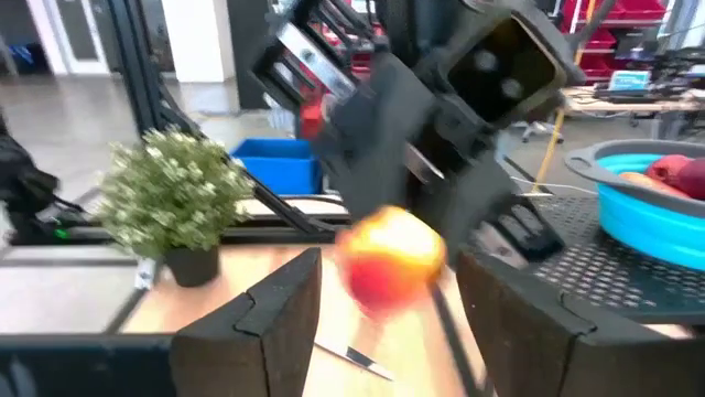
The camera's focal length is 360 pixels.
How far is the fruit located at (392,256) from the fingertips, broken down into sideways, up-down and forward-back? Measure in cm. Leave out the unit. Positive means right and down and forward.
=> [+0.1, -0.6, -0.7]
